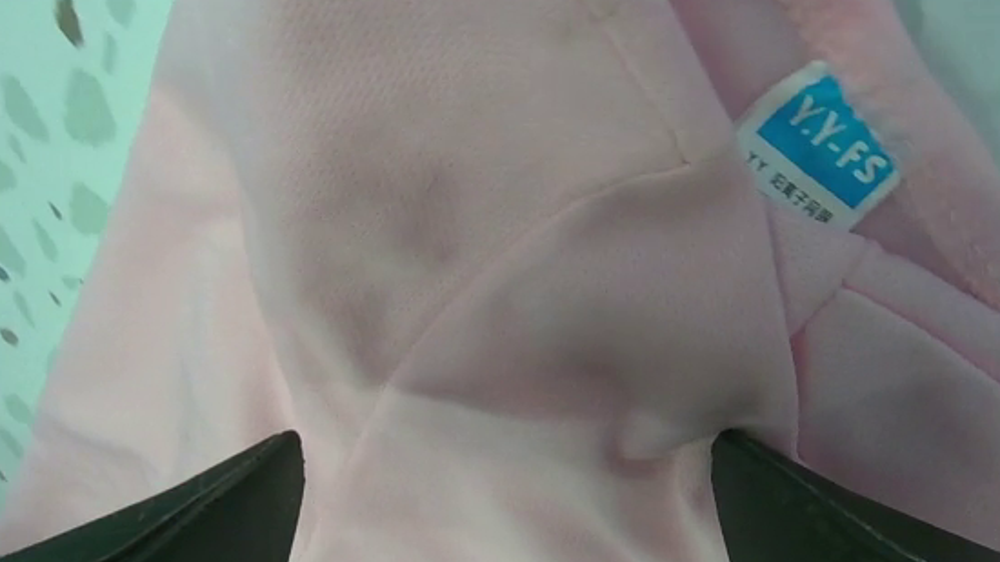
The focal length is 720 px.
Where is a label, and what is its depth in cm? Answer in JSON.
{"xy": [813, 148], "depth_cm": 11.2}
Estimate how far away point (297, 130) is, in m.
0.133
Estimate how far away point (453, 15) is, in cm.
11.9
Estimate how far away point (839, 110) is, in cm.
10.8
